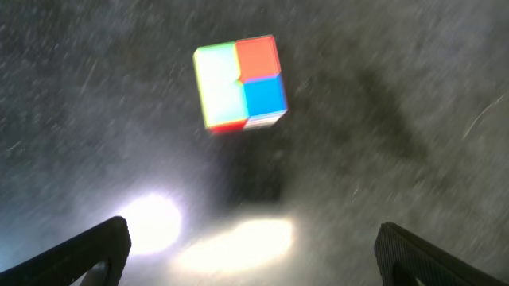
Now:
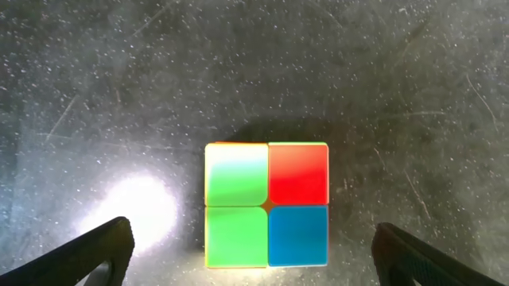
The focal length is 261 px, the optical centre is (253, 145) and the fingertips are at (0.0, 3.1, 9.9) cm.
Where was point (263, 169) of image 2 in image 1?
[234, 58]
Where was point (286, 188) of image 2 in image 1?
[251, 68]
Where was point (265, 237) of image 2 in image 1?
[242, 99]
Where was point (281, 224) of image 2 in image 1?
[252, 91]
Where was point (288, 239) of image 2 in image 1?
[258, 99]
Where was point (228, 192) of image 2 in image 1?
[214, 76]
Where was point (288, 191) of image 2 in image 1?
[252, 70]
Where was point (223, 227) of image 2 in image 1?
[214, 97]
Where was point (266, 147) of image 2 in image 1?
[234, 43]
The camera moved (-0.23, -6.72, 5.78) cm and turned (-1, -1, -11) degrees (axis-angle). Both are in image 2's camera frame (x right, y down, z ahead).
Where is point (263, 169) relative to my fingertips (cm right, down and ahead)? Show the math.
In image 1: (234, 58)
Lens distortion: small
With the camera's turn undone = (234, 58) rotated by (1, 1, 11) degrees = (256, 51)
Shift in y = 51 − 169 = -118 px
Pixels from centre = 51 − 145 = -94 px
Depth = (focal length × move down − pixels from centre × move ahead) ÷ shift = (261 × (-6.72) − (-94) × 5.78) ÷ (-118) = (-1753.92 − (-543.32)) ÷ (-118) = -1210.6 ÷ (-118) = 10.3 cm
Right of the camera = (x − centre x) × depth ÷ focal length = (263 − 253) × 10.3 ÷ 261 = 0.4 cm
Down from the camera = (y − centre y) × depth ÷ focal length = (169 − 145) × 10.3 ÷ 261 = 0.9 cm
From the fingertips = (right, down, depth) − fingertips = (0.4, 0.9, 10.3) − (0.0, 3.1, 9.9) = (0.4, -2.2, 0.4) cm
Between the fingers? maybe
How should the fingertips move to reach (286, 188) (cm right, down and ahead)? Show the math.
In image 1: (251, 68)
Lens distortion: small
With the camera's turn undone = (251, 68) rotated by (1, 1, 11) degrees = (271, 64)
Shift in y = 64 − 188 = -124 px
Pixels from centre = 64 − 145 = -81 px
Depth = (focal length × move down − pixels from centre × move ahead) ÷ shift = (261 × (-6.72) − (-81) × 5.78) ÷ (-124) = (-1753.92 − (-468.18)) ÷ (-124) = -1285.74 ÷ (-124) = 10.4 cm
Right of the camera = (x − centre x) × depth ÷ focal length = (286 − 253) × 10.4 ÷ 261 = 1.3 cm
Down from the camera = (y − centre y) × depth ÷ focal length = (188 − 145) × 10.4 ÷ 261 = 1.7 cm
From the fingertips = (right, down, depth) − fingertips = (1.3, 1.7, 10.4) − (0.0, 3.1, 9.9) = (1.3, -1.4, 0.5) cm
Between the fingers? maybe
